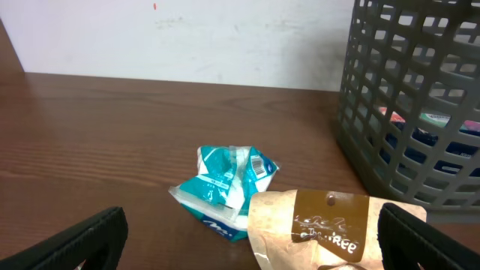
1. How far sideways must you move the gripper to be aligned with the brown packet at (312, 226) (millimeters)? Reply in plain English.
Just about 67 mm to the right.
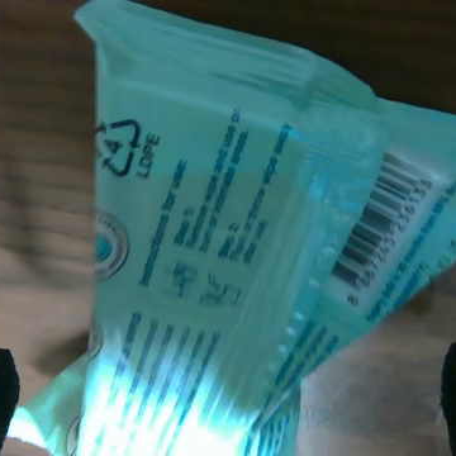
2. How far sideways must you move the gripper to be aligned with the snack packet at (240, 132) (millimeters)? Reply in plain English.
Just about 6 mm to the right.
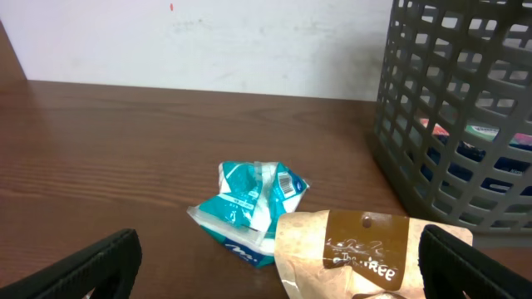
3. How far sideways must you move the gripper to be aligned with the brown packet at (346, 250) (millimeters)? Reply in plain English.
Just about 67 mm to the right.
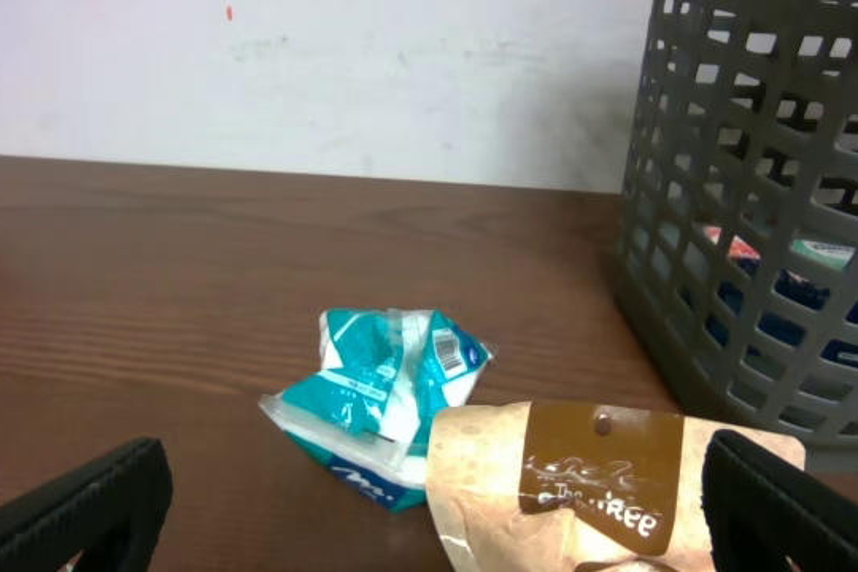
4. How far sideways must you move the gripper to be aligned with the brown packet at (563, 485) (millimeters)? Reply in plain English.
Just about 67 mm to the right.
